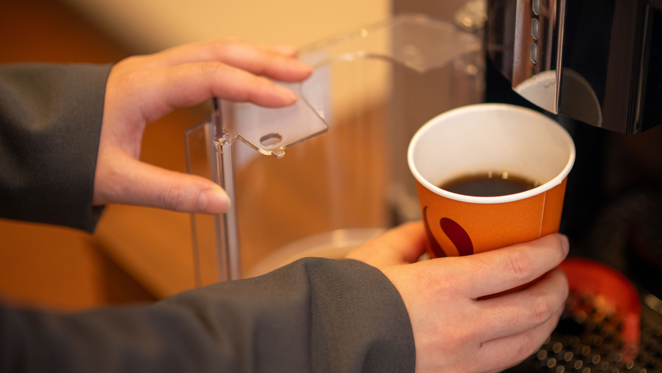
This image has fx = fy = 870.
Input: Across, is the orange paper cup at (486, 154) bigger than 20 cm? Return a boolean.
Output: False
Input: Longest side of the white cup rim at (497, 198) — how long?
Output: 7.4 cm.
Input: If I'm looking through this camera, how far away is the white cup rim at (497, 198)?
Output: 37.2 cm.
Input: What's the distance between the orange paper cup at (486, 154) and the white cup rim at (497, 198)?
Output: 6.7 cm.
